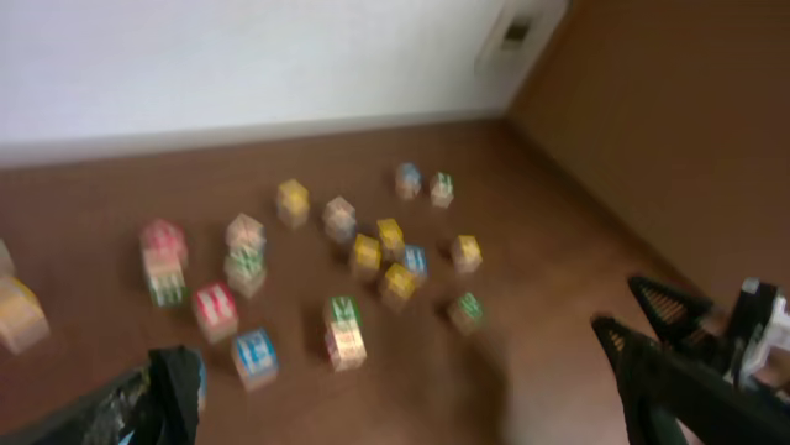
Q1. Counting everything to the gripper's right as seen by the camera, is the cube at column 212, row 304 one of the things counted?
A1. no

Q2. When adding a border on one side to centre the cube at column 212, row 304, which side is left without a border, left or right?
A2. right

